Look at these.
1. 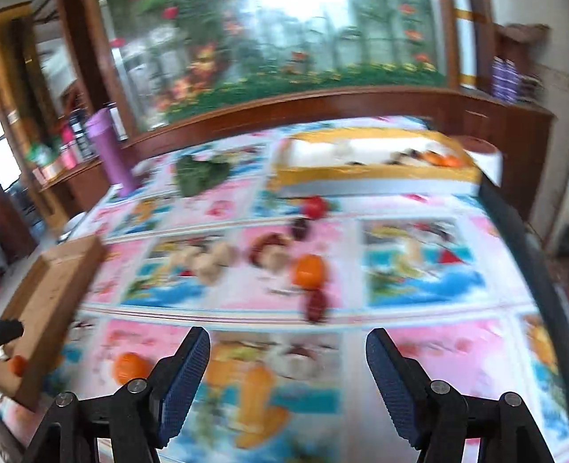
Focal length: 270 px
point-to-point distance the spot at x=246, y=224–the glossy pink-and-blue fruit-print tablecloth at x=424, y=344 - 262 mm
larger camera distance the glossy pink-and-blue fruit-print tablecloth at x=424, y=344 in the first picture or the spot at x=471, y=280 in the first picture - the spot at x=471, y=280 in the first picture
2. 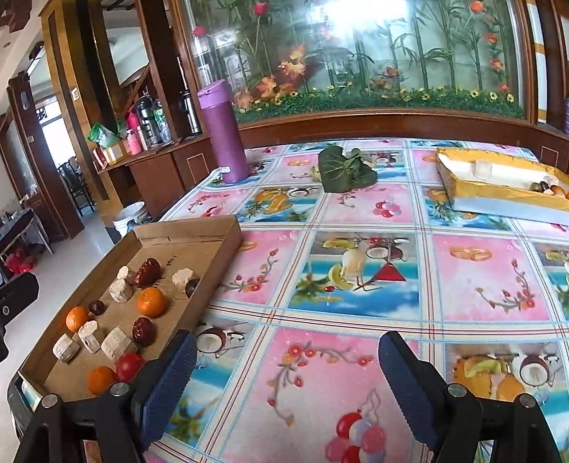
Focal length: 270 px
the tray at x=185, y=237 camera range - 396 mm
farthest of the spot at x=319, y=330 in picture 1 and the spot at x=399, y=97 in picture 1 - the spot at x=399, y=97 in picture 1
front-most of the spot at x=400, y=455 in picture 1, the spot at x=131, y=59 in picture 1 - the spot at x=400, y=455 in picture 1
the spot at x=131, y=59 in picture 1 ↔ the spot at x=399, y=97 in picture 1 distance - 1471 mm
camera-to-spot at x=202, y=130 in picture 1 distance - 1352 mm
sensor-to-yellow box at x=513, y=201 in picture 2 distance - 274 mm
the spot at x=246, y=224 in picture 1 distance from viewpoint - 365 mm
